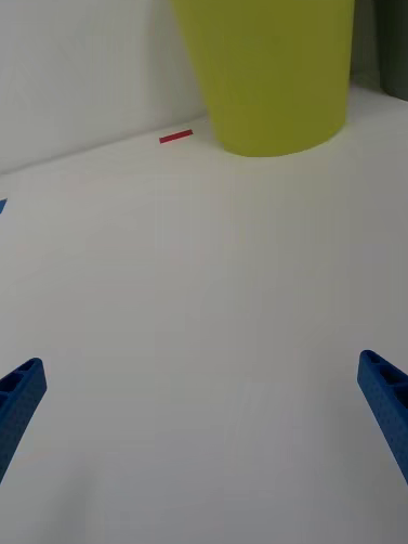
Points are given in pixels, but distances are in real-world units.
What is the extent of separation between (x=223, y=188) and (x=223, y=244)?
95mm

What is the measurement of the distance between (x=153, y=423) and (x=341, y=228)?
0.208m

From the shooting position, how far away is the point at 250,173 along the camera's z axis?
44.4 cm

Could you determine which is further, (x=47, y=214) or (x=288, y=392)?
(x=47, y=214)

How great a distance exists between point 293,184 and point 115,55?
297 millimetres

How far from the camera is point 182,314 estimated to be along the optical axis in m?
0.314

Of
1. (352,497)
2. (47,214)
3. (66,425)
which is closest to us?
(352,497)

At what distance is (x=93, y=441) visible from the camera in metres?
0.254

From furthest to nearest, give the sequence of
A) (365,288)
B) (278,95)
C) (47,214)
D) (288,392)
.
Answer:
(47,214) → (278,95) → (365,288) → (288,392)

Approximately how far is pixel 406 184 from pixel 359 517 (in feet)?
0.896

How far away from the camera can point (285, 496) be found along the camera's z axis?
0.679ft

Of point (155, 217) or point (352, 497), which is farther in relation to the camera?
point (155, 217)

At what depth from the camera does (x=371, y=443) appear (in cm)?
21.5

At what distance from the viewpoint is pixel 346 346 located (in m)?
0.260

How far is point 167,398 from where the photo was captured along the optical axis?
0.866 feet

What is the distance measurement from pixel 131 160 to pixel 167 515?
42.5 cm

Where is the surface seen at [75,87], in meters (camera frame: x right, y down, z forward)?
(-0.169, -0.242, 0.542)

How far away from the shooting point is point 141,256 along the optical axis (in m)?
0.380

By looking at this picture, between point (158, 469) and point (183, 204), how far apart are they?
264mm

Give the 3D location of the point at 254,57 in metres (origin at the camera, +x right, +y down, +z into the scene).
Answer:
(0.048, -0.201, 0.387)

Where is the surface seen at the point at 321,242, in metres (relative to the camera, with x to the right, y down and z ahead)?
(0.094, -0.024, 0.336)

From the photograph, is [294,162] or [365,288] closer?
[365,288]

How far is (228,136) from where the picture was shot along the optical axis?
0.475m
